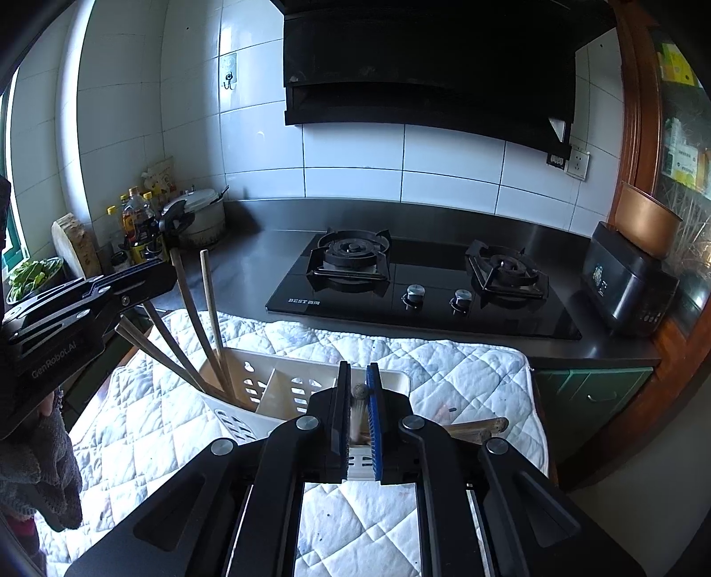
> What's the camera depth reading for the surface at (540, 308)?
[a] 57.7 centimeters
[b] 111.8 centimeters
a
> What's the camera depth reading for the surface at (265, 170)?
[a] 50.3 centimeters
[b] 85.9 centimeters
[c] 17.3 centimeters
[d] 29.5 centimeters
b
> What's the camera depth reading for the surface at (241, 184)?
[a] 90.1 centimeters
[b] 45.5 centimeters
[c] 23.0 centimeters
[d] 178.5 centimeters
a
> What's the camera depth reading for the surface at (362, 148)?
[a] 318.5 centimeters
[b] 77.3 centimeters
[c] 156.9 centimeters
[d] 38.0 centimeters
b
